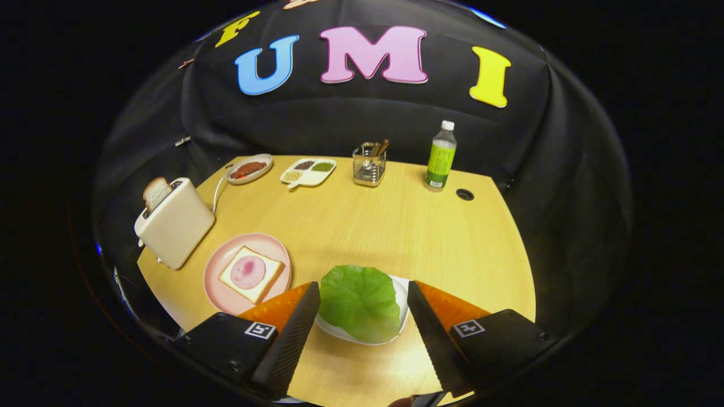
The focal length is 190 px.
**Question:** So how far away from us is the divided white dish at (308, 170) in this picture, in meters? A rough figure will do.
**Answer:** 0.56

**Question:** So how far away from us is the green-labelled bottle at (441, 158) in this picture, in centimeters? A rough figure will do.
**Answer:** 42

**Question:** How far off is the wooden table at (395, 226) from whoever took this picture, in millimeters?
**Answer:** 400

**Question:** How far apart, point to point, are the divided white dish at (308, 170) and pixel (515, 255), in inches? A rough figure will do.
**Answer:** 25

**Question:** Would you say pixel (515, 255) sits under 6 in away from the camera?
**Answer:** No.

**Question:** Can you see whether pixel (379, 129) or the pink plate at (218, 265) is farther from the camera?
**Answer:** pixel (379, 129)

